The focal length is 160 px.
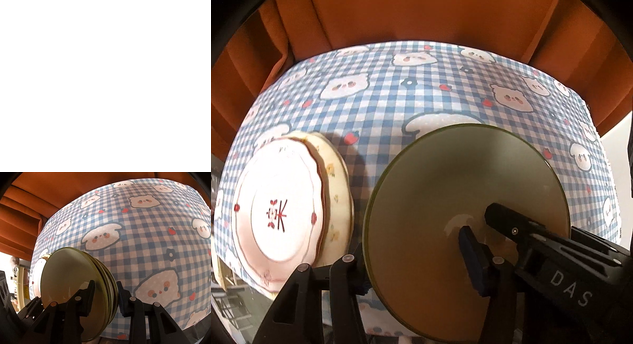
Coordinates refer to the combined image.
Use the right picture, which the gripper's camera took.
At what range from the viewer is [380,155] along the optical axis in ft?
0.639

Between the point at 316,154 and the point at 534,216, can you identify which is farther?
the point at 316,154

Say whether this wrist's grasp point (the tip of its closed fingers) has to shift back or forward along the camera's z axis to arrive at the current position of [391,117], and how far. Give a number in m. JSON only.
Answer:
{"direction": "forward", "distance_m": 0.085}

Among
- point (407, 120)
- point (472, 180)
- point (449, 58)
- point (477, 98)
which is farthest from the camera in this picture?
point (449, 58)

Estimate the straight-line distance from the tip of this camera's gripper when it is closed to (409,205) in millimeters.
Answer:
33

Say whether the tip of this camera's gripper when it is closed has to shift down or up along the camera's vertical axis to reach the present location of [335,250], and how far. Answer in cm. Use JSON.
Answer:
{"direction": "down", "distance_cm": 2.1}

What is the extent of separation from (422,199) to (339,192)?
7.8 cm

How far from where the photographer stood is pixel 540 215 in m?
0.098

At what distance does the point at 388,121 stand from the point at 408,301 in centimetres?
21.3

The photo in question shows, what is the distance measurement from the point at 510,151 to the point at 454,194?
0.055 m

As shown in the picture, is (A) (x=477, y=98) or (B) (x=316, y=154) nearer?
(B) (x=316, y=154)

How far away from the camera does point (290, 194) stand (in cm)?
14.0

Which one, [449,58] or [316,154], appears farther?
[449,58]

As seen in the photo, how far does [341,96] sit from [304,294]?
28.9 cm

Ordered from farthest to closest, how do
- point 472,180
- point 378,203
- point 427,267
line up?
point 472,180
point 427,267
point 378,203

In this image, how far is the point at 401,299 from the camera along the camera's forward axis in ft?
0.238

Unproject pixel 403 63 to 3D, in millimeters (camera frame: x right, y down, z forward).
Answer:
(-43, -253, 269)

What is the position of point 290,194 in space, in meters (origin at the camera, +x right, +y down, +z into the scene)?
(-0.153, 0.011, 0.141)

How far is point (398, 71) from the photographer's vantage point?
0.259 meters

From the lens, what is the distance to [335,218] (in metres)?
0.125

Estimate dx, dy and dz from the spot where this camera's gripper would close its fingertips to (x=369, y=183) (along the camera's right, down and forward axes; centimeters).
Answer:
(-6.2, -3.6, 5.2)

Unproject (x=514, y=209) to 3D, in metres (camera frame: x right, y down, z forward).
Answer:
(0.073, 0.020, 0.115)

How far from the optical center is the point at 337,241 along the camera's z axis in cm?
11.9

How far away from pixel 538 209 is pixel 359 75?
35.1 centimetres

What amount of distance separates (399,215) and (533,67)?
1.963ft

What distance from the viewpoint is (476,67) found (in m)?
0.289

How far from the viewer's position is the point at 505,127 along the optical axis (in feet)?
0.756
